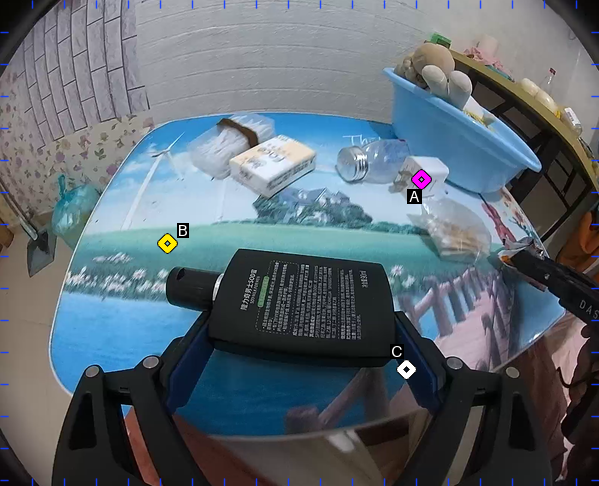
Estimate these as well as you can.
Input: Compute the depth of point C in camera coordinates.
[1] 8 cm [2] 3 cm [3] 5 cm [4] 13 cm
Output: [1]
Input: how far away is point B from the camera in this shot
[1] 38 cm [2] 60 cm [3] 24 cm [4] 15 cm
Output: [4]
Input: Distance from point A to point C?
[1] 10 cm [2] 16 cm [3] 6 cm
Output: [2]
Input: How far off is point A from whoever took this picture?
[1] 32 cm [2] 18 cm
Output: [2]
